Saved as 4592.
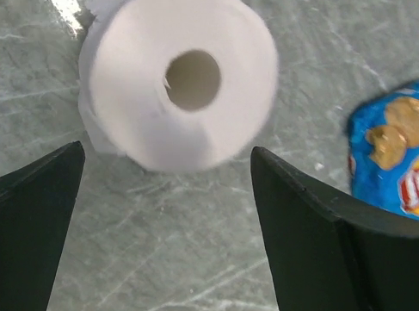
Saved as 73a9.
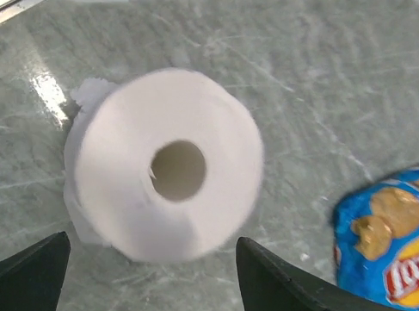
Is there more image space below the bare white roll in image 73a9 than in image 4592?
no
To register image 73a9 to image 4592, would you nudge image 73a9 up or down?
up
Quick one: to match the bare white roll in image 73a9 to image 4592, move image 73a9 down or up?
up
